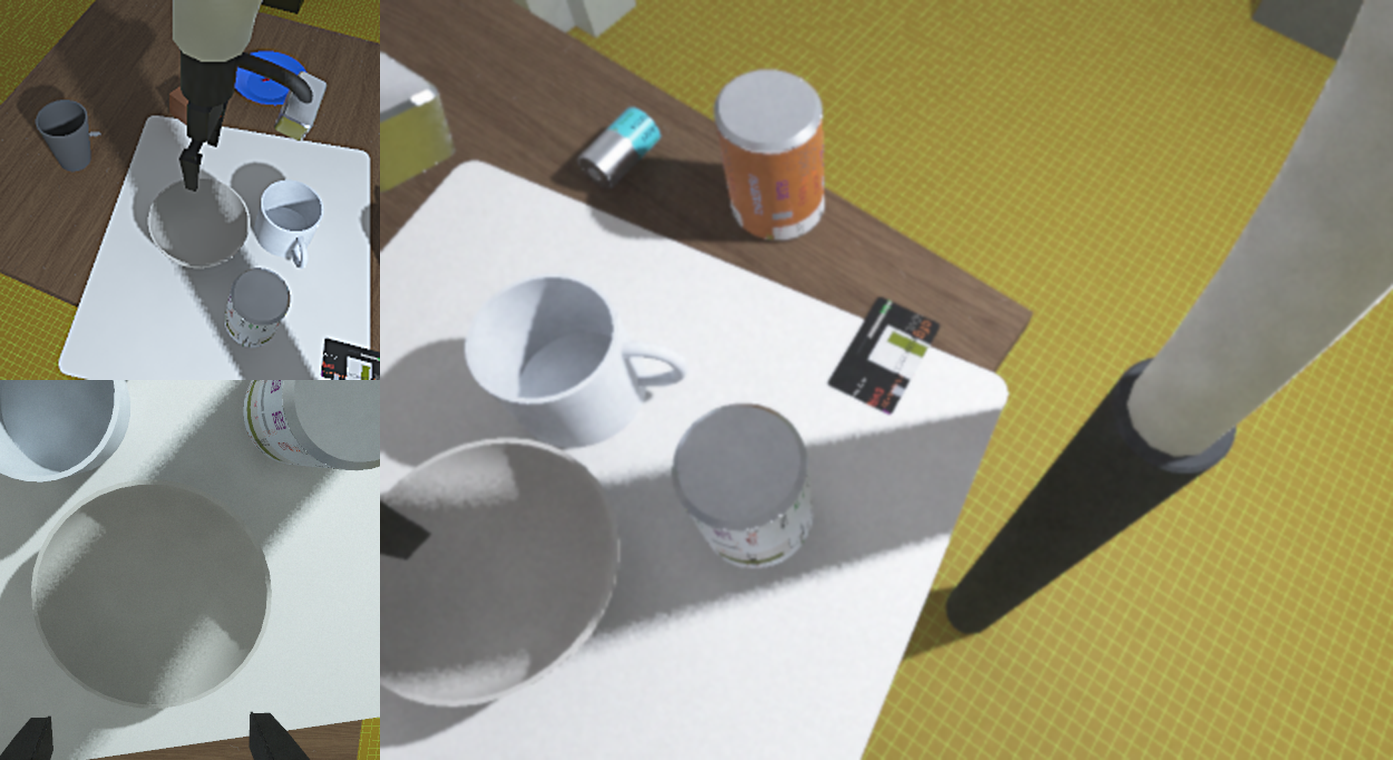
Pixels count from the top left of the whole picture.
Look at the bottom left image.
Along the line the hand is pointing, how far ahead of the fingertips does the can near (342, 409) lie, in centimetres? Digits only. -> 8
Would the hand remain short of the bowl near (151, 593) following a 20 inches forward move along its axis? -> No.
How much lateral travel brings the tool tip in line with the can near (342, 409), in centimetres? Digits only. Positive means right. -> 9
